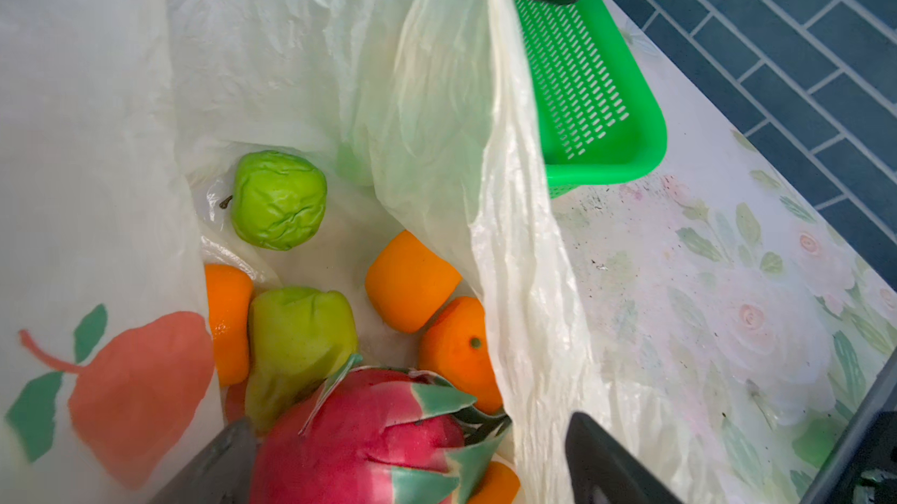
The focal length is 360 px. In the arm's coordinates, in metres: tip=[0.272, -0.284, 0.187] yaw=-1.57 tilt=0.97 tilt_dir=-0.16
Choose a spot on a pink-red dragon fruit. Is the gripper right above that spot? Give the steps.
Pink-red dragon fruit: at (362, 440)
Spot straight below the gripper: (359, 431)
Gap right in the image: about 0.002 m
Gap up in the image: about -0.004 m
Image right, in the arm's axes = (cos(yaw), sin(yaw)) = (cos(-1.57), sin(-1.57)) = (0.001, -1.000)
Image up, in the arm's axes = (-sin(yaw), cos(yaw)) = (1.000, 0.001)
Move = gap right * image right + gap up * image up = 0.002 * (0.001, -1.000) + (-0.004) * (1.000, 0.001) = (-0.004, -0.002) m
Target = tip + move = (0.272, -0.284) + (-0.004, -0.002) = (0.268, -0.286) m
Length of the move = sqrt((-0.004)^2 + (-0.002)^2) = 0.004 m
Lined up (within 0.02 m)? 0.004 < 0.02, so yes
